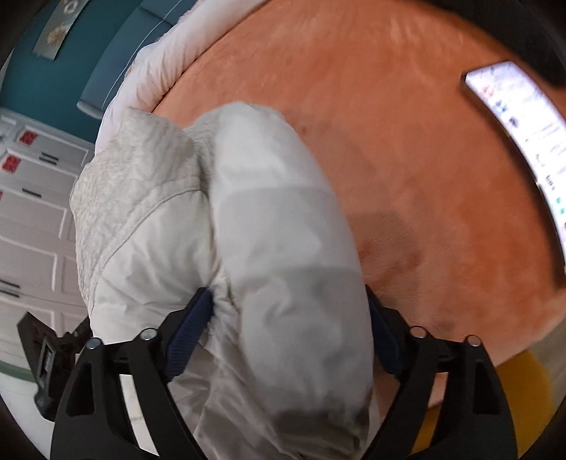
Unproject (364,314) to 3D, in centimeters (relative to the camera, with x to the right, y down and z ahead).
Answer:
(3.2, 3.3, 7.8)

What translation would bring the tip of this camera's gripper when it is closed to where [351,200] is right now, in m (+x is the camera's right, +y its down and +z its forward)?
(0.043, -0.056, 0.007)

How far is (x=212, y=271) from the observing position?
0.11 m

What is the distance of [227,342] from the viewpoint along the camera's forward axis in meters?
0.10

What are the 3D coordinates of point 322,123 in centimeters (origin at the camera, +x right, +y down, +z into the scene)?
(3.3, -8.9, 16.4)

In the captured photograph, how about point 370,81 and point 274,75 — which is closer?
point 370,81

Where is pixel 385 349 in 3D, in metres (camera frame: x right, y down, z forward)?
(0.042, 0.048, 0.072)

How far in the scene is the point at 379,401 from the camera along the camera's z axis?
3.59 inches

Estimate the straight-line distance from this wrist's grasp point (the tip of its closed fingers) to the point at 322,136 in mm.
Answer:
120

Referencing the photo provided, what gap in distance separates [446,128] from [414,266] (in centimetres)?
9.6

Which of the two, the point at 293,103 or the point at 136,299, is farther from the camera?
the point at 293,103

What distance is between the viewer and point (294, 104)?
190 mm

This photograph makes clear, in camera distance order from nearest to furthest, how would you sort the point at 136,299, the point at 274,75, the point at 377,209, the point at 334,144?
1. the point at 136,299
2. the point at 377,209
3. the point at 334,144
4. the point at 274,75

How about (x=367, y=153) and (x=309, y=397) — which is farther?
(x=367, y=153)

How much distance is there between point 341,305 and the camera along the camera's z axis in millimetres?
76

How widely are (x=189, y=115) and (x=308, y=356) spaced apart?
452 millimetres

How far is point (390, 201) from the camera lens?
0.12m

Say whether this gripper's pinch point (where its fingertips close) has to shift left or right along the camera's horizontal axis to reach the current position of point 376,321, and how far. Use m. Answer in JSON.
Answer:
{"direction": "right", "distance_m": 0.040}

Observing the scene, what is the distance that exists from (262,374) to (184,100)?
22.96 inches

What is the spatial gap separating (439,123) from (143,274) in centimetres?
20.6

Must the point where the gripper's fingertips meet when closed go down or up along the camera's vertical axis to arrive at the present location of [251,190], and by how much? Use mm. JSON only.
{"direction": "up", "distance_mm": 54}

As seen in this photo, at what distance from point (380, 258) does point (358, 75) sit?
0.530 ft

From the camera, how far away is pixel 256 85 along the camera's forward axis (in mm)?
244

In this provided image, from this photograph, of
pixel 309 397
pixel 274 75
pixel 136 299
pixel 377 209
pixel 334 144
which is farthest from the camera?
pixel 274 75

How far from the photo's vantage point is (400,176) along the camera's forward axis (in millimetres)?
119

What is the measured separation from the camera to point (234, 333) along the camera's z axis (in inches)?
3.88

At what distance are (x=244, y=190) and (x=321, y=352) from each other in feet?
0.25
